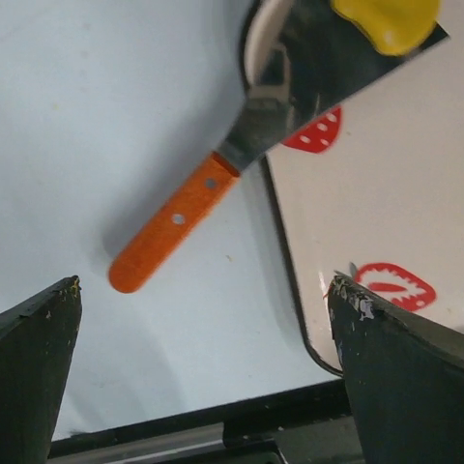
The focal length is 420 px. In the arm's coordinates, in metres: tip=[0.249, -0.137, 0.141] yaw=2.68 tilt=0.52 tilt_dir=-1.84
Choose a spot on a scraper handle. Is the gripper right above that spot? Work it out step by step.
Scraper handle: pixel (189, 205)
Where the gripper would land: (226, 199)
Gap right in the image ≈ -0.022 m
Gap up in the image ≈ -0.003 m
Image right, in the arm's axes = (cos(yaw), sin(yaw)) = (cos(2.68), sin(2.68)) = (-0.895, 0.445)
Image up, in the arm's axes = (-sin(yaw), cos(yaw)) = (-0.445, -0.895)
Move = gap right * image right + gap up * image up = -0.022 * (-0.895, 0.445) + (-0.003) * (-0.445, -0.895) = (0.021, -0.007) m
Target = tip + move = (0.249, -0.137) + (0.021, -0.007) = (0.270, -0.144) m
Distance to move = sqrt(0.021^2 + (-0.007)^2) = 0.022 m
Lined up (within 0.02 m)? 0.022 >= 0.02, so no
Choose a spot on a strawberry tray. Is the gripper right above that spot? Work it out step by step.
Strawberry tray: pixel (449, 205)
Where the gripper would land: (226, 199)
Gap right in the image ≈ 0.138 m
Gap up in the image ≈ -0.005 m
Image right, in the arm's axes = (cos(yaw), sin(yaw)) = (cos(2.68), sin(2.68)) = (-0.895, 0.445)
Image up, in the arm's axes = (-sin(yaw), cos(yaw)) = (-0.445, -0.895)
Move = gap right * image right + gap up * image up = 0.138 * (-0.895, 0.445) + (-0.005) * (-0.445, -0.895) = (-0.121, 0.066) m
Target = tip + move = (0.249, -0.137) + (-0.121, 0.066) = (0.128, -0.071) m
Distance to move = sqrt((-0.121)^2 + 0.066^2) = 0.138 m
Lined up (within 0.02 m)? 0.138 >= 0.02, so no
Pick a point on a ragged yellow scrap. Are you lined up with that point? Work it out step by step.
Ragged yellow scrap: pixel (397, 21)
Where the gripper would land: (226, 199)
Gap right in the image ≈ 0.084 m
Gap up in the image ≈ 0.096 m
Image right, in the arm's axes = (cos(yaw), sin(yaw)) = (cos(2.68), sin(2.68)) = (-0.895, 0.445)
Image up, in the arm's axes = (-sin(yaw), cos(yaw)) = (-0.445, -0.895)
Move = gap right * image right + gap up * image up = 0.084 * (-0.895, 0.445) + 0.096 * (-0.445, -0.895) = (-0.118, -0.049) m
Target = tip + move = (0.249, -0.137) + (-0.118, -0.049) = (0.131, -0.186) m
Distance to move = sqrt((-0.118)^2 + (-0.049)^2) = 0.128 m
Lined up (within 0.02 m)? 0.128 >= 0.02, so no
